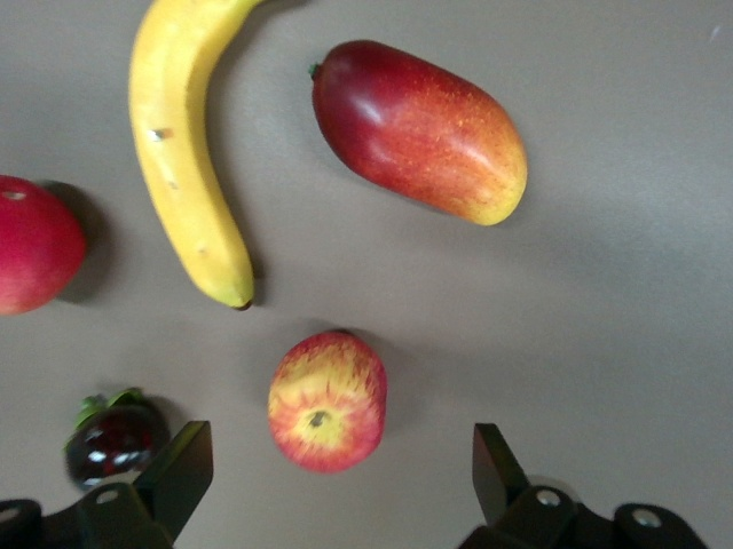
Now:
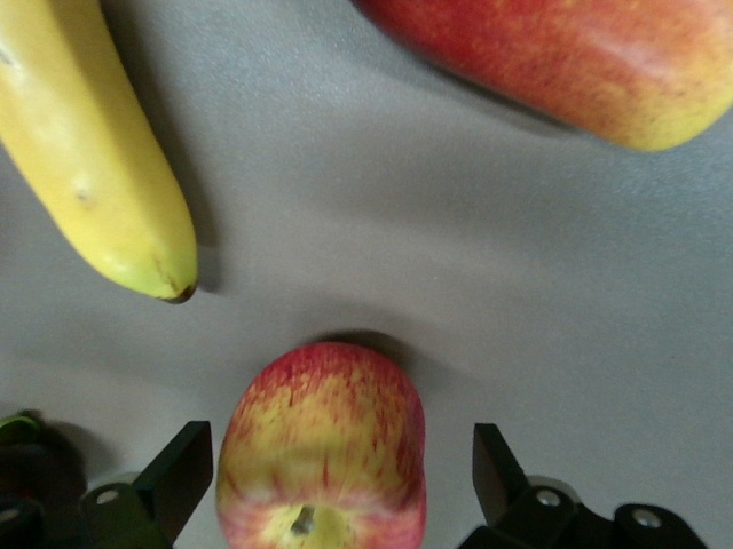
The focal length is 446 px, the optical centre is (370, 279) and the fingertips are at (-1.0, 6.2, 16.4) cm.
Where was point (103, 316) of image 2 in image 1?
[191, 323]
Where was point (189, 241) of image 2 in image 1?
[250, 274]
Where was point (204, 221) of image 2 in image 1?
[256, 264]
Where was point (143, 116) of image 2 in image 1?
[227, 206]
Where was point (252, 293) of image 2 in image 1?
[284, 306]
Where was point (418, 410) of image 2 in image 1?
[381, 368]
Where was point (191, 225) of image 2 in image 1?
[251, 266]
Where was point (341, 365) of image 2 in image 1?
[337, 340]
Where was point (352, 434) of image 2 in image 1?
[342, 370]
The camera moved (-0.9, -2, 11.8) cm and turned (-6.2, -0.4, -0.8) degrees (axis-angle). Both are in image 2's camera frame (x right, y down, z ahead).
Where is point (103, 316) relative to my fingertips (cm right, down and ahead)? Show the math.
In image 1: (191, 323)
Lens distortion: small
Without the rotation = (191, 323) rotated by (6.2, 0.4, 0.8) degrees = (195, 272)
Parallax in x = 195 - 103 = 92 px
Pixels from centre = 195 - 370 = -175 px
Depth = (focal length * move right - pixels from centre * move ahead) / parallax = (446 * (-0.9) - (-175) * 11.8) / 92 = (-401.4 - (-2065)) / 92 = 1663.6 / 92 = 18.1 cm
Right of the camera = (x - centre x) * depth / focal length = (103 - 370) * 18.1 / 446 = -10.8 cm
Down from the camera = (y - centre y) * depth / focal length = (316 - 279) * 18.1 / 446 = 1.5 cm
Offset = (right, down, depth) - fingertips = (-10.8, 1.5, 18.1) - (-1.0, 6.2, 16.4) = (-9.8, -4.7, 1.7) cm
Between the fingers? no
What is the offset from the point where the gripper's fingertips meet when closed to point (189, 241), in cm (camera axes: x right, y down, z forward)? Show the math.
In image 1: (250, 274)
Lens distortion: small
Without the rotation = (250, 274) rotated by (6.2, 0.4, 0.8) degrees = (253, 224)
Parallax in x = 253 - 189 = 64 px
Pixels from centre = 253 - 370 = -117 px
Depth = (focal length * move right - pixels from centre * move ahead) / parallax = (446 * (-0.9) - (-117) * 11.8) / 64 = (-401.4 - (-1380.6)) / 64 = 979.2 / 64 = 15.3 cm
Right of the camera = (x - centre x) * depth / focal length = (189 - 370) * 15.3 / 446 = -6.2 cm
Down from the camera = (y - centre y) * depth / focal length = (241 - 279) * 15.3 / 446 = -1.3 cm
Offset = (right, down, depth) - fingertips = (-6.2, -1.3, 15.3) - (-1.0, 6.2, 16.4) = (-5.2, -7.5, -1.1) cm
Between the fingers? no
